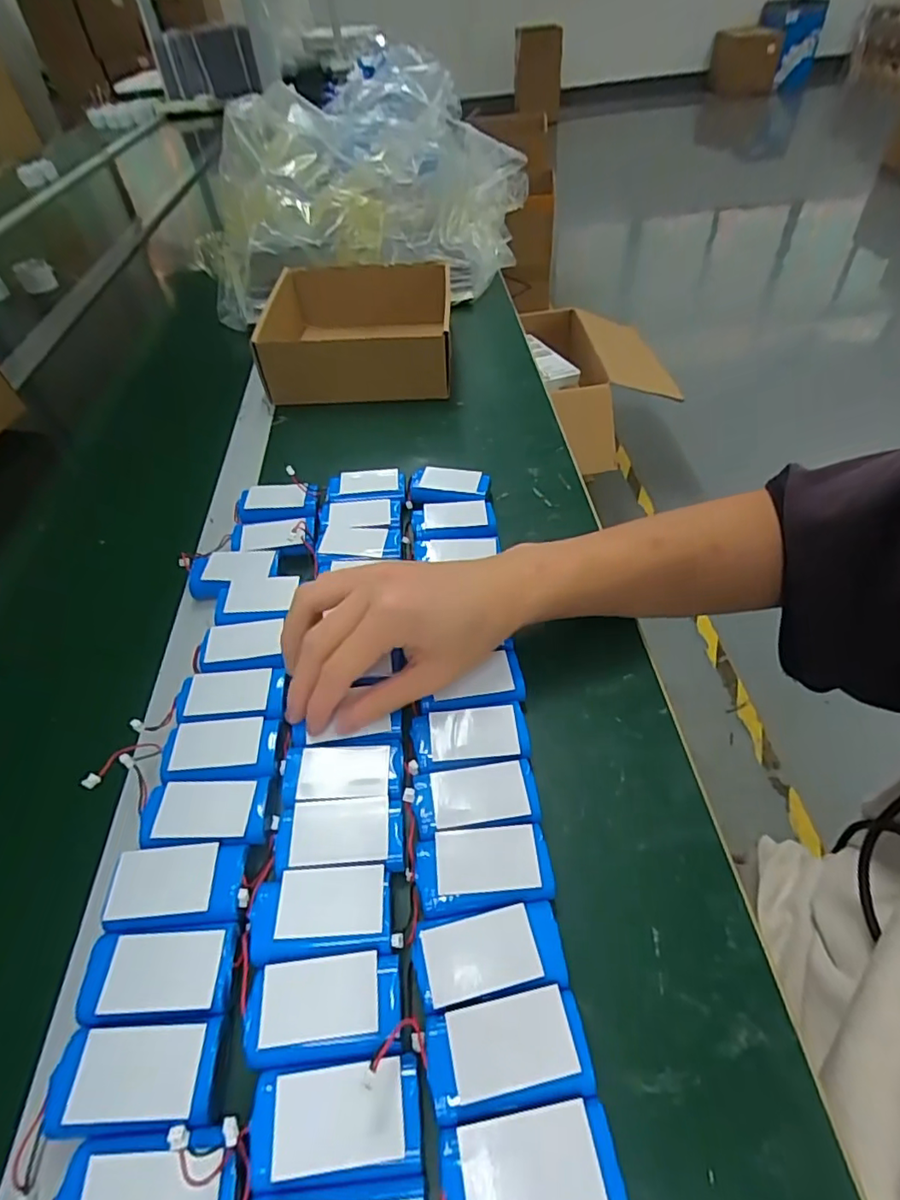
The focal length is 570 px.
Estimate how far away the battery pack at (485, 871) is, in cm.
28.4
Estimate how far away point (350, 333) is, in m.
0.624
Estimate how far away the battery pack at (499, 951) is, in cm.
26.1
